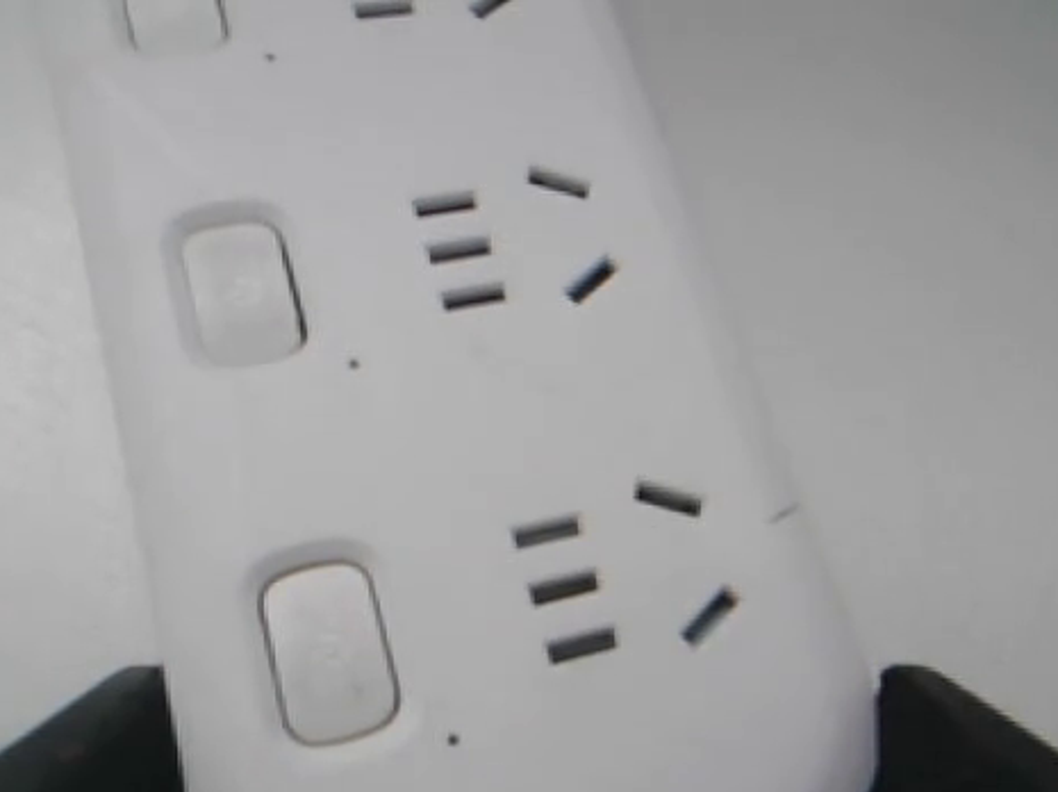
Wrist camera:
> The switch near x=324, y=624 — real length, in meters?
0.016
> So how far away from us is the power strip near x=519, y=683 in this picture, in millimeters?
99
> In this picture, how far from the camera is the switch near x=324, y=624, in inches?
3.9
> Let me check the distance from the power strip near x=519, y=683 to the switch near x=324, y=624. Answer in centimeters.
1.8
